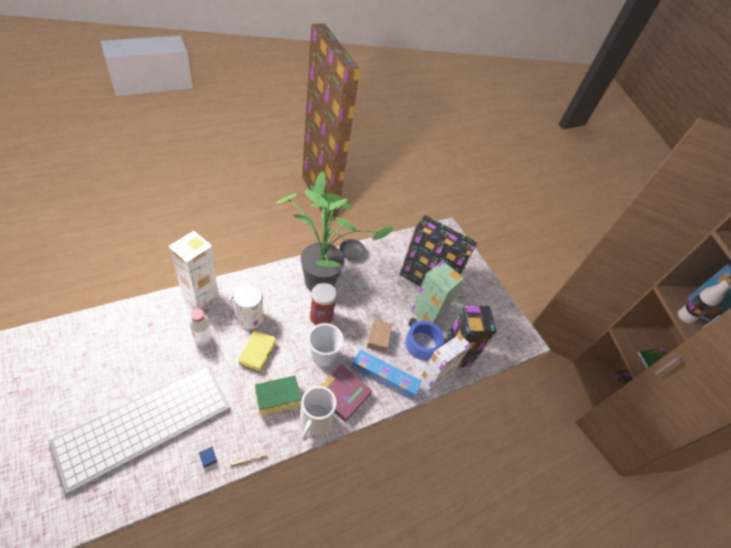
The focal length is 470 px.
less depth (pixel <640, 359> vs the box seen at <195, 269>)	box seen at <195, 269>
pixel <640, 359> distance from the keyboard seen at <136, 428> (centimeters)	191
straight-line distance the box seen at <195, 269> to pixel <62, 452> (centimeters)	48
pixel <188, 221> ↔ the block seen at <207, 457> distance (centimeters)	171
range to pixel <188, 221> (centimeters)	250
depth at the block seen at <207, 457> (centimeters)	105
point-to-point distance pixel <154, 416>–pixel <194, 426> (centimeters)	9
